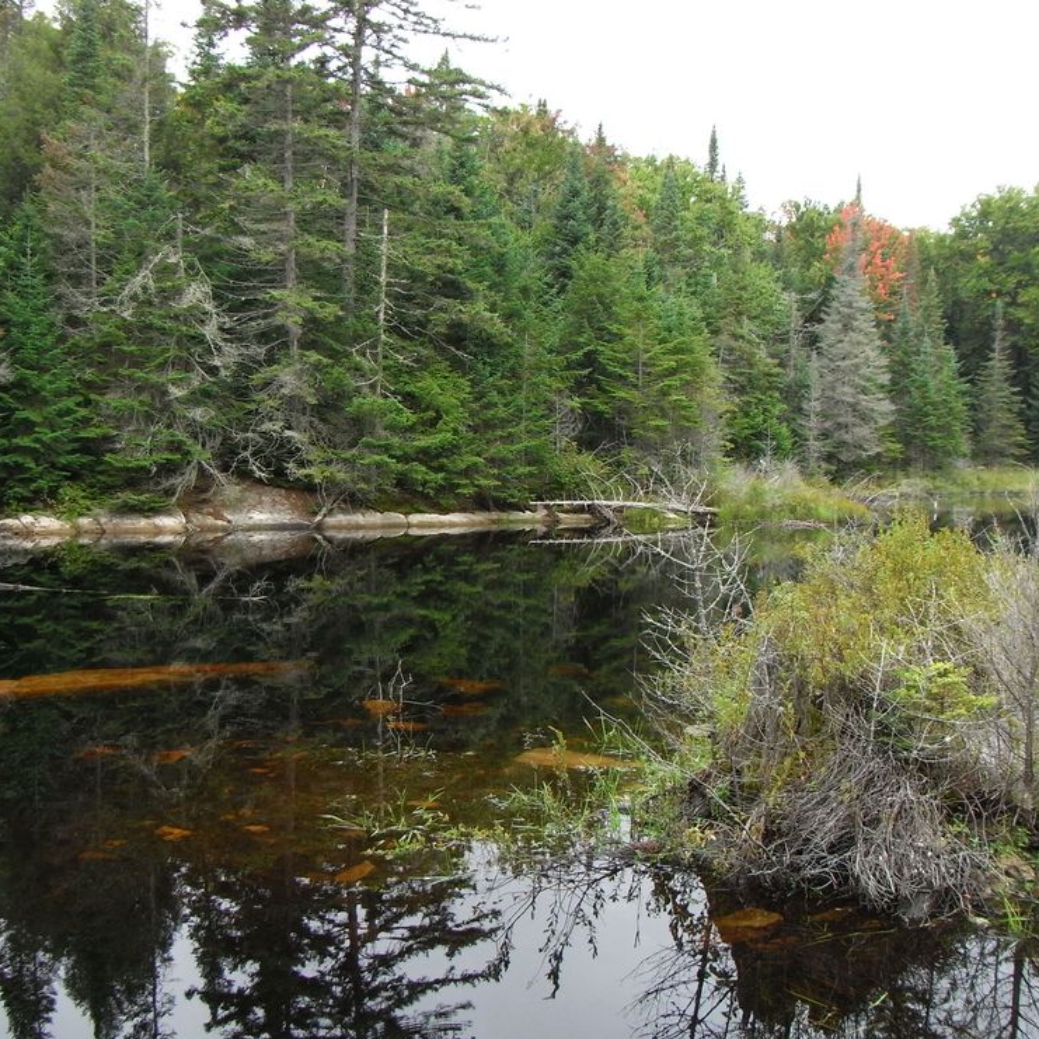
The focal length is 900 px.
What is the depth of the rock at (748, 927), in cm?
527.3
